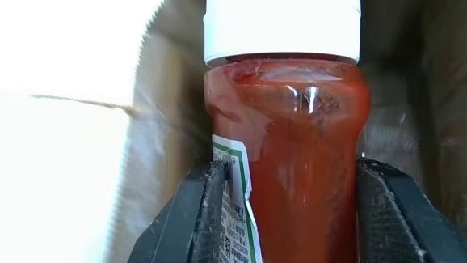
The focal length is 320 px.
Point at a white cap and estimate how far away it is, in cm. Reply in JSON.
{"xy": [300, 8], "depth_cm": 7.9}
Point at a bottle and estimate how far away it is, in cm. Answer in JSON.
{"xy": [288, 95], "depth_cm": 8.1}
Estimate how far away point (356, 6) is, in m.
0.088
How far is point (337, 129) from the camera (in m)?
0.080
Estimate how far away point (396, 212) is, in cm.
6.7
